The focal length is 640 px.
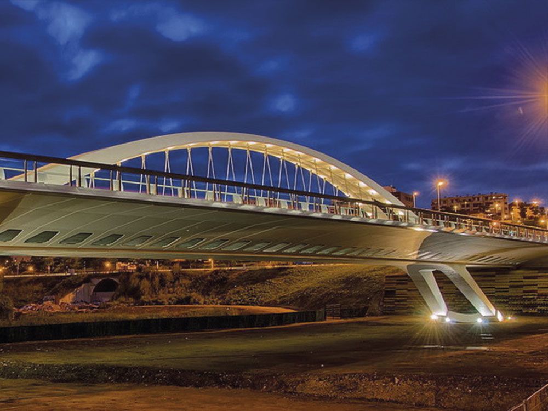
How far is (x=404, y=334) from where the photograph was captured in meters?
42.6

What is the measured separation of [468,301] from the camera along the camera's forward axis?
229 ft

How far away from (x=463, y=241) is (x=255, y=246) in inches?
782

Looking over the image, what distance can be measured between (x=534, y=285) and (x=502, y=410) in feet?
185

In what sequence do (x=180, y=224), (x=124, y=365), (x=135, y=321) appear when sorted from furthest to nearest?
(x=135, y=321)
(x=180, y=224)
(x=124, y=365)

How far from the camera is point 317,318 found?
58.8m

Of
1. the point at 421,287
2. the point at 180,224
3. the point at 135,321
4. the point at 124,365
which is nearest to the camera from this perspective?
the point at 124,365

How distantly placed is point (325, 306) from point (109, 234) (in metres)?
52.7

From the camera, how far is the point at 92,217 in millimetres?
26547

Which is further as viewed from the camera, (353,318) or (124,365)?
(353,318)

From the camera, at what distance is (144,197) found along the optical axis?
82.8 ft

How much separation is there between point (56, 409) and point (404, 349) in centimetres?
1957

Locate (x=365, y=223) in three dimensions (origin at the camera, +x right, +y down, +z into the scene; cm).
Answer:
(535, 104, 3706)

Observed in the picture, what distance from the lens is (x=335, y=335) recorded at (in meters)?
42.6

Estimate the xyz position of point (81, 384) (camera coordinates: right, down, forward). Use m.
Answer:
(-6.29, 5.86, 20.81)

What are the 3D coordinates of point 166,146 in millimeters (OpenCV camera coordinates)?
(-5869, -3257, 34812)

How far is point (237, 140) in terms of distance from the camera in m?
42.1

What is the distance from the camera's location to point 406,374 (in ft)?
70.5

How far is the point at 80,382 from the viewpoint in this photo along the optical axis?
69.6ft

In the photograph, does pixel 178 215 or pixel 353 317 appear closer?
pixel 178 215

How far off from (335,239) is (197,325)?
1319 centimetres

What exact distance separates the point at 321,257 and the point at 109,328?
14830mm

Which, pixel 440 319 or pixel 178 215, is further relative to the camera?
pixel 440 319
